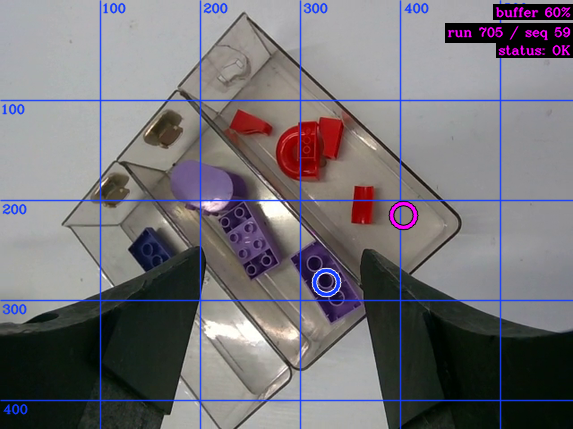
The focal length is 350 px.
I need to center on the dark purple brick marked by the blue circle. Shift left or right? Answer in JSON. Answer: {"value": "right"}
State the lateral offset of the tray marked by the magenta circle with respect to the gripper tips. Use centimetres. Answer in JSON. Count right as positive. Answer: {"right_cm": 9.6}
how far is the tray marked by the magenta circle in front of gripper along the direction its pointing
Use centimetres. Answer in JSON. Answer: {"value_cm": 10.6}
